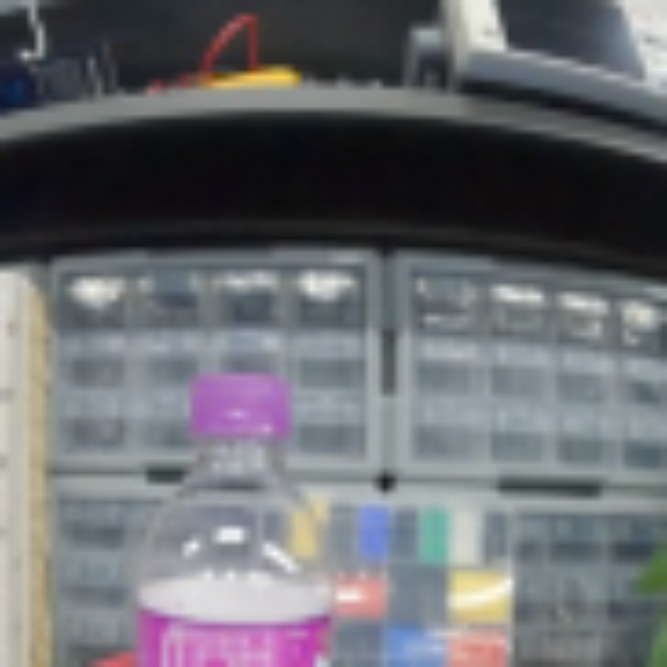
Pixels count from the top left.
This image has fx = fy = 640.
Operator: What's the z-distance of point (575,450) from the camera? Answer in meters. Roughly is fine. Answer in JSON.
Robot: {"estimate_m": 0.50}
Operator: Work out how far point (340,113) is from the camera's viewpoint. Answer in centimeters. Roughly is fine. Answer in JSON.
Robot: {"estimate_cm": 40}
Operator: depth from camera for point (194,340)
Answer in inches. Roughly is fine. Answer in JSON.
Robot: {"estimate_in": 20}
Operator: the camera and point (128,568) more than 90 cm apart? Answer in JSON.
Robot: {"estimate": false}
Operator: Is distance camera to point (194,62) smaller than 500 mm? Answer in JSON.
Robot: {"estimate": false}
